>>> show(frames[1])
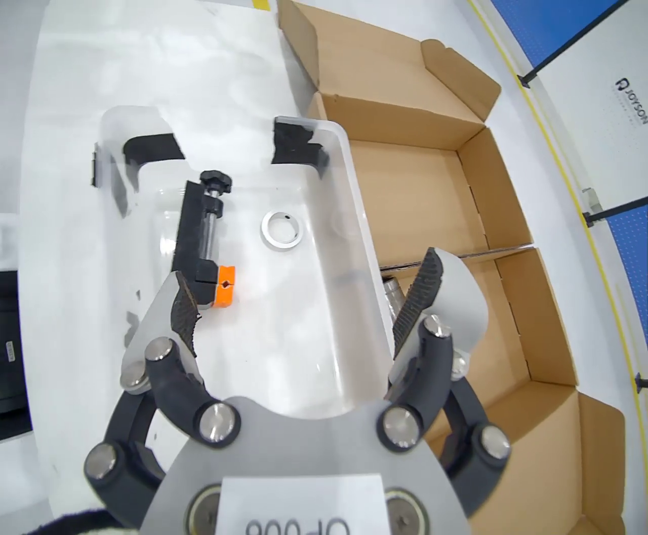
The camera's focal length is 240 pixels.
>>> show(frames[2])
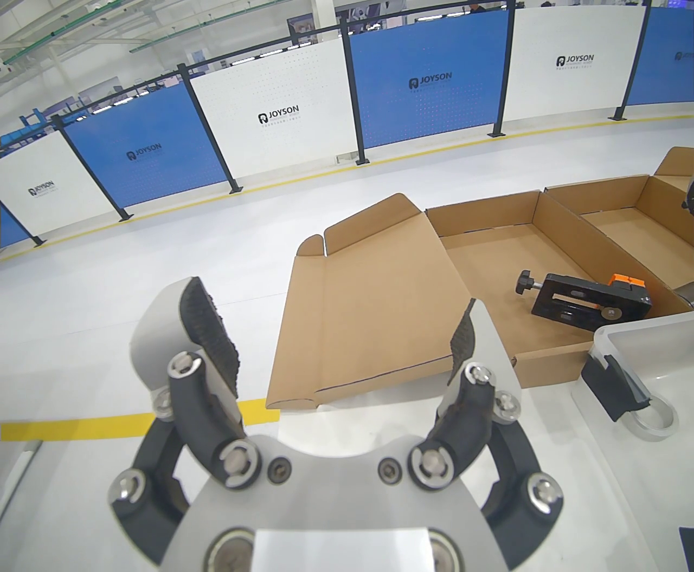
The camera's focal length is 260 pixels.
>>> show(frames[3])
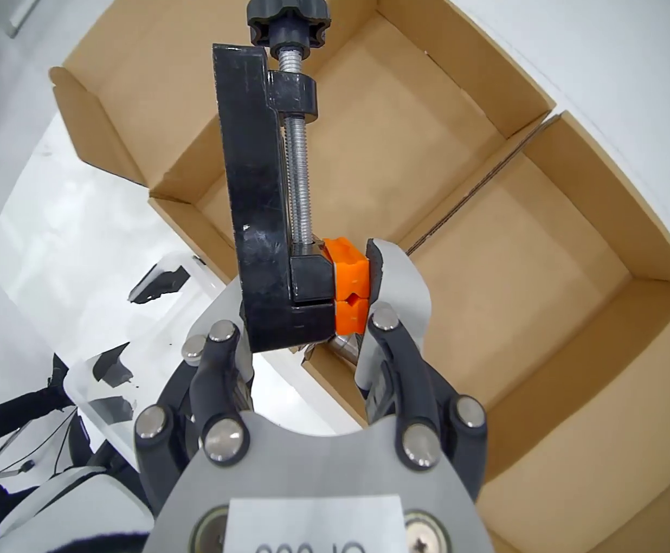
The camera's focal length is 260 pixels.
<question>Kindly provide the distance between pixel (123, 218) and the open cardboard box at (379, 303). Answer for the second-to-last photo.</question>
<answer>374.6 cm</answer>
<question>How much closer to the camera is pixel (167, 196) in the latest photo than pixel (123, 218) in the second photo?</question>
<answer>269.7 cm</answer>
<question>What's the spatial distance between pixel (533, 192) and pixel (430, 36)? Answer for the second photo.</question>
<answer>254.3 cm</answer>
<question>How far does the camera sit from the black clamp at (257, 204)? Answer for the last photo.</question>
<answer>8.8 cm</answer>
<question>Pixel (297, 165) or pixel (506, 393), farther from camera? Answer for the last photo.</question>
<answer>Pixel (506, 393)</answer>
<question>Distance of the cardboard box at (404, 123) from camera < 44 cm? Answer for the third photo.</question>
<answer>Yes</answer>
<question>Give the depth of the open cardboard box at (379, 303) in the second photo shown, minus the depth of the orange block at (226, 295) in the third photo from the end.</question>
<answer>16.7 cm</answer>
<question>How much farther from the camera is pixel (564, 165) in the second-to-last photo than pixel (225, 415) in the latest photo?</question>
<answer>179.9 cm</answer>
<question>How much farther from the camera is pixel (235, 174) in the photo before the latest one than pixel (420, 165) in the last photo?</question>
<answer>247.3 cm</answer>
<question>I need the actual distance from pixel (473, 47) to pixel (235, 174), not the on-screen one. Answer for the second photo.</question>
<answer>252.9 cm</answer>
